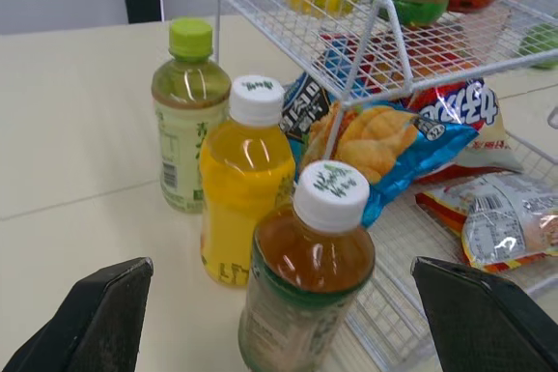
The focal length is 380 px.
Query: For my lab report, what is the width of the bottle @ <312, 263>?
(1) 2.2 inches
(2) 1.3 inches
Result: (1) 2.2 inches
